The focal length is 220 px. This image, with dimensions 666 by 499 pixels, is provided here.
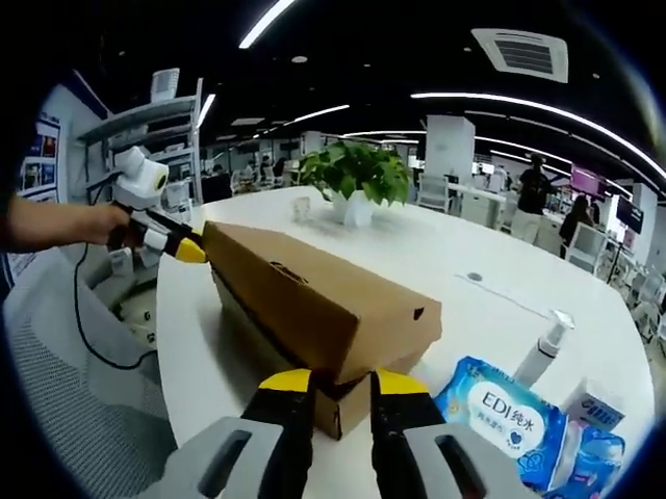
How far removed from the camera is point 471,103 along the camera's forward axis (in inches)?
123.70

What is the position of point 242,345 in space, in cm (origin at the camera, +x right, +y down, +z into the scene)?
(-13.7, 10.8, 26.7)

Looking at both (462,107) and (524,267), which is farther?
(462,107)

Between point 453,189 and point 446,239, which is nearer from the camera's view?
point 446,239

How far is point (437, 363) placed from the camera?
9.73 inches

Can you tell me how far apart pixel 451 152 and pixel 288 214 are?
16.856 ft

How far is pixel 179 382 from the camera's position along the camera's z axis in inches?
7.57

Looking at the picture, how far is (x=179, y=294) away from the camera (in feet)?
1.173

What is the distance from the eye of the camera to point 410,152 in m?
5.226

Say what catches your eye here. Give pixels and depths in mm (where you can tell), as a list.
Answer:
- potted plant (354, 172): 613 mm
- small carton (593, 400)
- spray bottle (541, 353)

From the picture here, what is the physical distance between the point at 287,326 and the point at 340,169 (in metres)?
0.576

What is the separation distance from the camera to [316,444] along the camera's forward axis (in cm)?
15.8

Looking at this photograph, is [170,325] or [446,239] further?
[446,239]

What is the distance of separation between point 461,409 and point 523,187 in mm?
2698

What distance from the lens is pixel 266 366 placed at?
0.240 meters

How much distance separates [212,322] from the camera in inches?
11.81

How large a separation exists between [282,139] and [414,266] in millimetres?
6658

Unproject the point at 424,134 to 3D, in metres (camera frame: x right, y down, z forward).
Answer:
(2.161, -3.540, 4.805)
